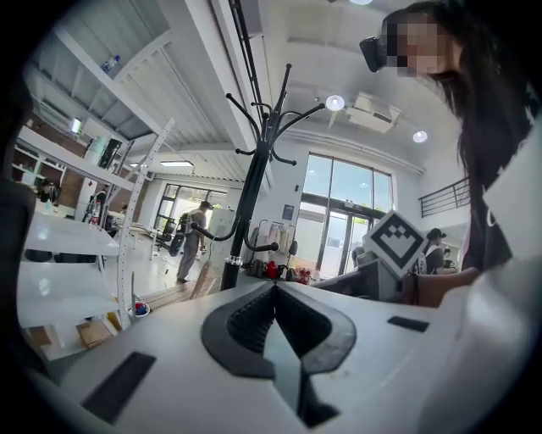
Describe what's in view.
A fisheye view of a bright, high-ceilinged workspace with a dark gripper over a white surface, a black coat stand in the middle, white shelving on the left, tall windows at the back and a few people around, one close by on the right with a blurred face.
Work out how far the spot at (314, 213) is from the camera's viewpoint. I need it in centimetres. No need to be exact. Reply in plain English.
From the viewpoint of this photo, the spot at (314, 213) is 394 cm away.
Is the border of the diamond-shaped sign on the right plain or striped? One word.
Plain
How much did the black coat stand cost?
Can't tell, there's no price visible for it in the photo.
